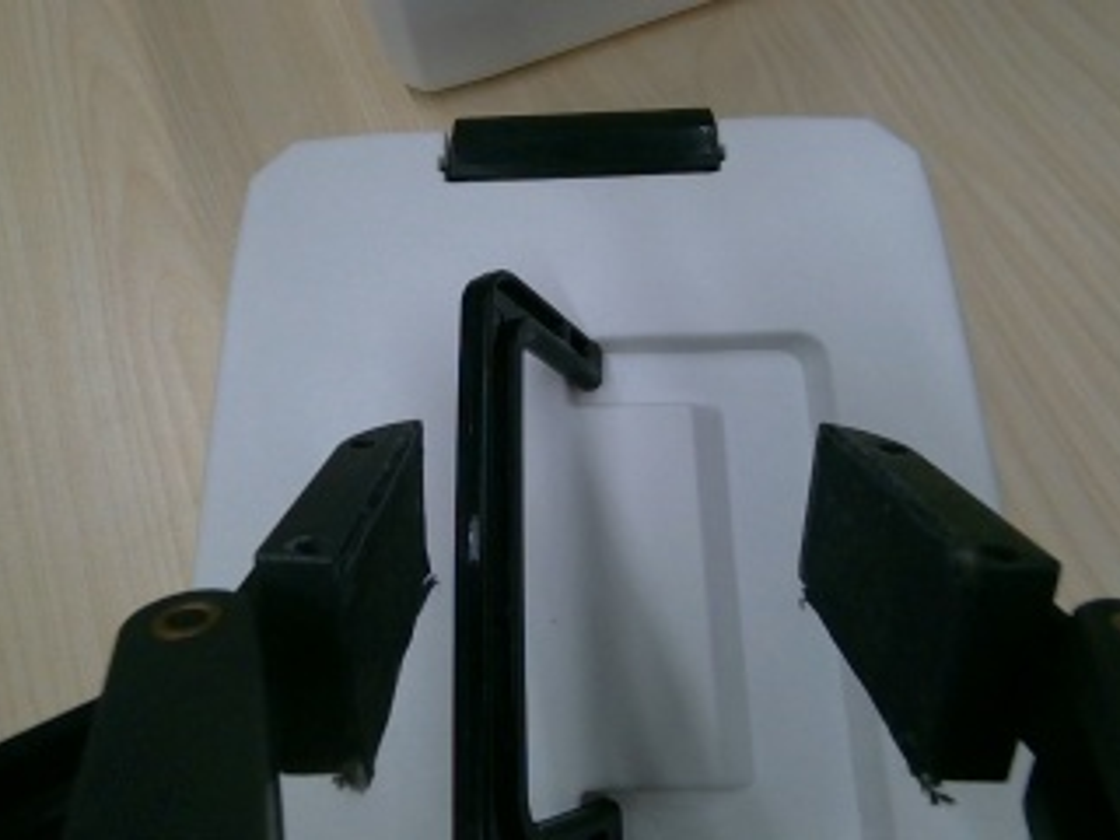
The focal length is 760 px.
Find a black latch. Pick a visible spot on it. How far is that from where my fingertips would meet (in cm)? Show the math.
Where the fingertips would meet: at (601, 478), depth ≈ 11.2 cm
Black latch: at (582, 145), depth ≈ 19.1 cm
Ahead = object depth − fingertip depth = 19.1 − 11.2 = 7.9 cm
Right of the fingertips ≈ 0.2 cm
Down from the fingertips ≈ -7.8 cm
Distance = √(ahead² + right² + down²) = √(7.9² + 0.2² + (-7.8)²) = 11.1 cm
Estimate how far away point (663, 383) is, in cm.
17.6
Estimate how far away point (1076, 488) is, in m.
0.192
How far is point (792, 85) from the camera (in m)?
0.231
